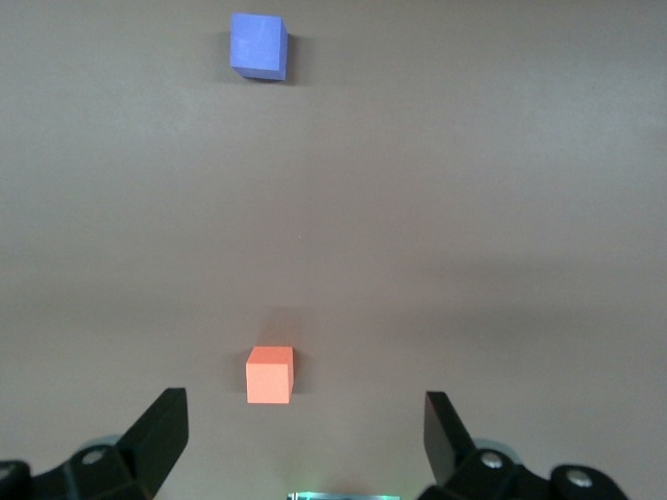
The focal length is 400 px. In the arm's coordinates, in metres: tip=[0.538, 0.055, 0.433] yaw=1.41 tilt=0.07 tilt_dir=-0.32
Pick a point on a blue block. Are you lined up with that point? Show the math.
Blue block: pixel (257, 54)
Spot straight below the gripper: (329, 236)
Offset right in the image ≈ -0.082 m
Offset up in the image ≈ 0.234 m
Image right, in the arm's axes = (cos(yaw), sin(yaw)) = (cos(1.41), sin(1.41)) = (0.160, 0.987)
Image up, in the arm's axes = (-sin(yaw), cos(yaw)) = (-0.987, 0.160)
Move = offset right · image right + offset up · image up = -0.082 · (0.160, 0.987) + 0.234 · (-0.987, 0.160) = (-0.244, -0.043) m
New position = tip + move = (0.538, 0.055) + (-0.244, -0.043) = (0.294, 0.012) m
Length of the move = √((-0.244)² + (-0.043)²) = 0.248 m
Lined up (within 0.02 m)? 0.248 ≥ 0.02, so no
